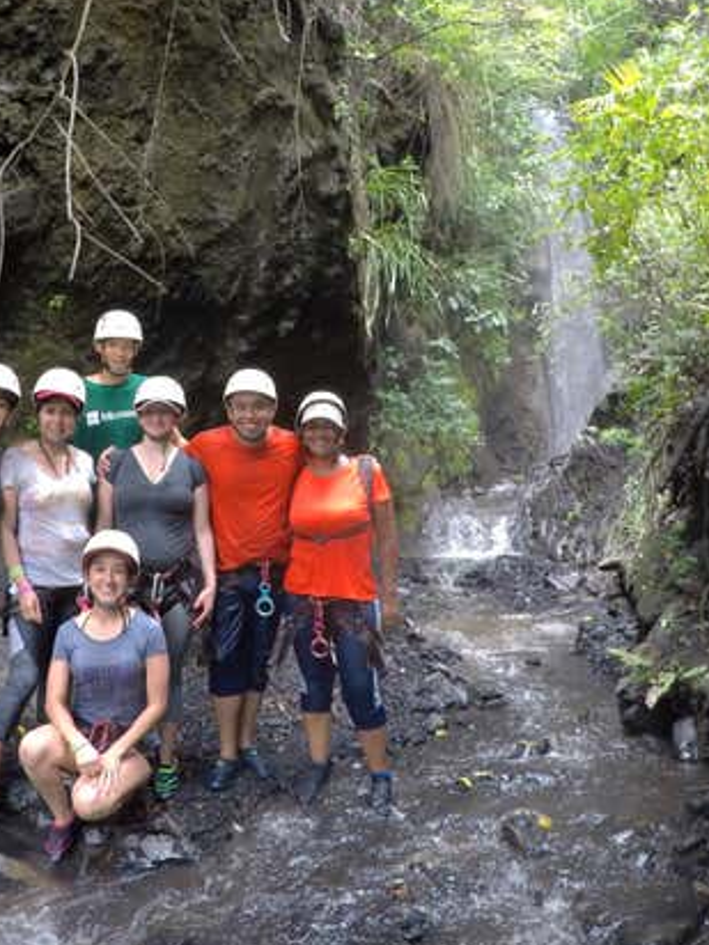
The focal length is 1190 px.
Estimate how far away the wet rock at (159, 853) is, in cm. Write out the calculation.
Opposite edges: (125, 853), (192, 847)
Real size ≈ 30.9 cm
Size in the image = √((192 - 125)² + (853 - 847)²) = 67 px
Distance = focal length × real size / size in the image = 1190 × 30.9 / 67 = 548.8 cm
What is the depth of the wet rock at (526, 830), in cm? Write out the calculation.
Opposite edges: (500, 832), (553, 833)
Real size ≈ 26.1 cm
Size in the image = √((553 - 500)² + (833 - 832)²) = 53 px
Distance = focal length × real size / size in the image = 1190 × 26.1 / 53 = 586.0 cm
